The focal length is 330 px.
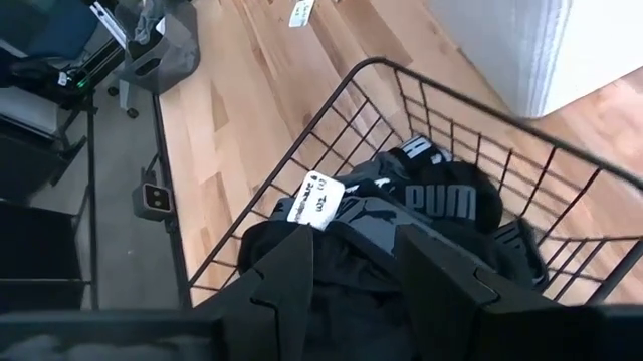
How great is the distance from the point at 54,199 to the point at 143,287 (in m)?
1.364

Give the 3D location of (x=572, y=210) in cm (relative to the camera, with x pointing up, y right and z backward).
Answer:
(-2.4, 20.9, -27.7)

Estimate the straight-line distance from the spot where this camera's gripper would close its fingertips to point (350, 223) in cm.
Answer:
12.0

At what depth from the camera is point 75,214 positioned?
88.47 inches

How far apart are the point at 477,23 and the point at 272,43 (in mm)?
341

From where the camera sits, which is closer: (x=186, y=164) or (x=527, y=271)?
(x=527, y=271)

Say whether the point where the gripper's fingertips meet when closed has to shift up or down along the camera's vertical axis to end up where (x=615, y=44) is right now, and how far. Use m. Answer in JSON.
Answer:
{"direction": "up", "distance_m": 0.114}

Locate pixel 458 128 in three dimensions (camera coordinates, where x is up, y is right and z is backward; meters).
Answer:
(0.056, 0.137, -0.342)

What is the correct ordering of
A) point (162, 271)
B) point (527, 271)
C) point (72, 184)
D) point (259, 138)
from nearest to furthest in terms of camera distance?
1. point (527, 271)
2. point (259, 138)
3. point (162, 271)
4. point (72, 184)

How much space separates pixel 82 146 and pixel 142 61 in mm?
2521

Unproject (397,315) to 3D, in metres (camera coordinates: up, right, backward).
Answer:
(-0.086, 0.044, -0.207)

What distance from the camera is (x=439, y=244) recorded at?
8.7cm

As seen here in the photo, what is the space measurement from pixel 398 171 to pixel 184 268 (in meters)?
0.335

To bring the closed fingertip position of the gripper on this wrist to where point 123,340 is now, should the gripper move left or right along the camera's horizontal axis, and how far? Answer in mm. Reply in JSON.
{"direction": "left", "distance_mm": 33}

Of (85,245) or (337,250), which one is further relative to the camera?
(85,245)

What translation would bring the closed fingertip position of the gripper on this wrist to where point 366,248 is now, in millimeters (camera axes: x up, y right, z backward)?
(-26, 15, -110)

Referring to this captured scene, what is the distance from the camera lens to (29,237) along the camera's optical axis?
74.10 inches

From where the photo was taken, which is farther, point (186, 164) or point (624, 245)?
point (186, 164)

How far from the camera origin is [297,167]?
419mm

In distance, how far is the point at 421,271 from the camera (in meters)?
0.081

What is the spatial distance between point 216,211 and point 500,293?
1.457 feet

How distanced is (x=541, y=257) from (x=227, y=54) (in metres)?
0.539

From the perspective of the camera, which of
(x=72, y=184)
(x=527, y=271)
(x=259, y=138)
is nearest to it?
(x=527, y=271)

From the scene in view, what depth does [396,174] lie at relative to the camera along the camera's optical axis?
310mm

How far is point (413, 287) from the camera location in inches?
3.45

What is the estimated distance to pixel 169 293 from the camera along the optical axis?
163.9 centimetres

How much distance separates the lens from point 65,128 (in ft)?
9.078
